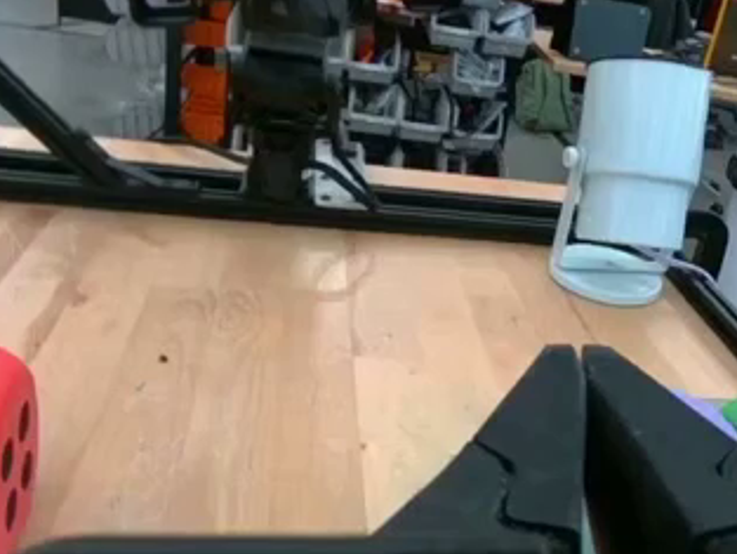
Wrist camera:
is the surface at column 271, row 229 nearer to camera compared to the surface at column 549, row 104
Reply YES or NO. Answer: YES.
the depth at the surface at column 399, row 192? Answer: 29.5 inches.
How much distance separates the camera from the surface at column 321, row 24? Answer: 15.0 inches.
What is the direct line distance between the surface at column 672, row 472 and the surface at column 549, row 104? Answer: 109.3 inches.
